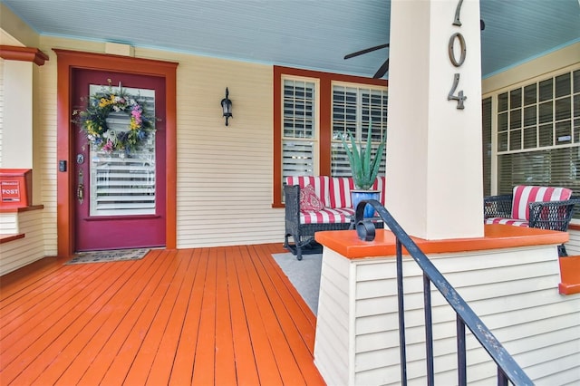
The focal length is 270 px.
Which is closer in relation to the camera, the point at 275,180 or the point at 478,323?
the point at 478,323

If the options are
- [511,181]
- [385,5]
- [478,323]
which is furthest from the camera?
[511,181]

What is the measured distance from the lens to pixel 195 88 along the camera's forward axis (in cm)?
369

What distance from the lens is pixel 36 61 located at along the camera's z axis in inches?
120

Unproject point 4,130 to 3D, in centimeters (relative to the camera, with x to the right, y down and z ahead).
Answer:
(-312, -69, 292)

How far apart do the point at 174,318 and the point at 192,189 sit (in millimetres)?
2189

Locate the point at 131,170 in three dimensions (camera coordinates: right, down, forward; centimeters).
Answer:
(-209, -29, 354)

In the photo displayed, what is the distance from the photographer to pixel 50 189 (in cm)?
324

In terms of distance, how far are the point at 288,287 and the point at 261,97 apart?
2.78m

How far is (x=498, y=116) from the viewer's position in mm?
4258

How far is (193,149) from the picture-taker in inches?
145

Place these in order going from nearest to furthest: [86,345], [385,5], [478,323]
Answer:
[478,323], [86,345], [385,5]

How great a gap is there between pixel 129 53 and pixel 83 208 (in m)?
2.07

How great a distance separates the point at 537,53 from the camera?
144 inches

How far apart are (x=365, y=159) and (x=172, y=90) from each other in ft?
9.37

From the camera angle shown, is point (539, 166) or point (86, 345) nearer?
point (86, 345)

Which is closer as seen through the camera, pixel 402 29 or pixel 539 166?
pixel 402 29

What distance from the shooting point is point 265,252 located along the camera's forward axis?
352 centimetres

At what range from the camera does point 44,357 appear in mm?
1380

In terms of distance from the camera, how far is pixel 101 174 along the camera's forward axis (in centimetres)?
346

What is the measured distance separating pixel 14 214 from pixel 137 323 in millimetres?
2275

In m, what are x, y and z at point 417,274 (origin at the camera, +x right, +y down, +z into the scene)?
(0.51, 0.32, 1.07)

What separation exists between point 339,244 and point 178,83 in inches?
139
